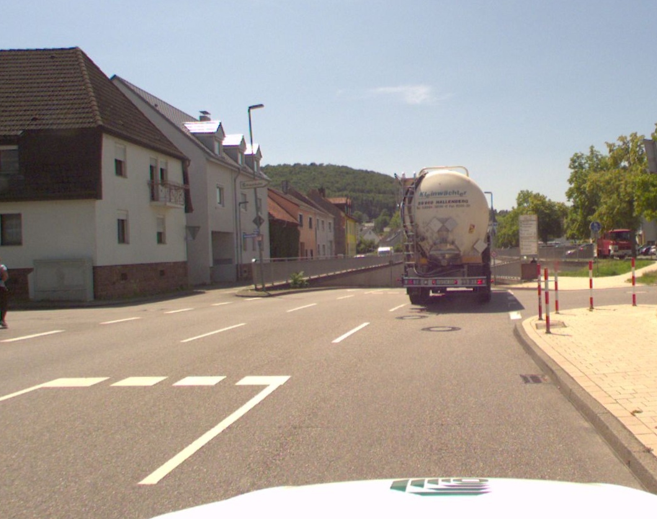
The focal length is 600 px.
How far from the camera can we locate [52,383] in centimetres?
806

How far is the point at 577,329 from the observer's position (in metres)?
9.61

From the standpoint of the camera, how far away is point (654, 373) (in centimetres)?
604

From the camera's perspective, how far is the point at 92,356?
10252mm

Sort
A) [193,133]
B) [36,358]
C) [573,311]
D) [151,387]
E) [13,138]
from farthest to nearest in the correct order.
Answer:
[193,133] → [13,138] → [573,311] → [36,358] → [151,387]

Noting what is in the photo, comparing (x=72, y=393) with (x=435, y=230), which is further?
(x=435, y=230)

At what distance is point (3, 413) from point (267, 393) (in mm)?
2493

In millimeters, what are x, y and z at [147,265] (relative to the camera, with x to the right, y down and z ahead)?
(-8077, 265, 30032)

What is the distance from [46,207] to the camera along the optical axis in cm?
2592

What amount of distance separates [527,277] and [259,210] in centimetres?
2436

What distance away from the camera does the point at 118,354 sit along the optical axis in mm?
10232

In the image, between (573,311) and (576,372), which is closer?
(576,372)

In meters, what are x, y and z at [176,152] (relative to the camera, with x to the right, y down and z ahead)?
(-7.57, -5.53, 33.21)

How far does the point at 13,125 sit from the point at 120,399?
22794mm

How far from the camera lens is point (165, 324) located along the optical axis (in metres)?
14.8

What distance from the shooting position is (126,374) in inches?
331

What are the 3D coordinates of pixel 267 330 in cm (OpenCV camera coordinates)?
(-112, 143, 1268)

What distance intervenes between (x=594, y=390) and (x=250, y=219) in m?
41.5

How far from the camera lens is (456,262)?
16323 mm

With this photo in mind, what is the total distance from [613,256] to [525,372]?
1587 inches

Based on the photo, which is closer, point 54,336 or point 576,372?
point 576,372

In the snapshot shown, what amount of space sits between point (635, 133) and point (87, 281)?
118 ft

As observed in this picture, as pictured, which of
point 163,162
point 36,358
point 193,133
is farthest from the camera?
point 193,133
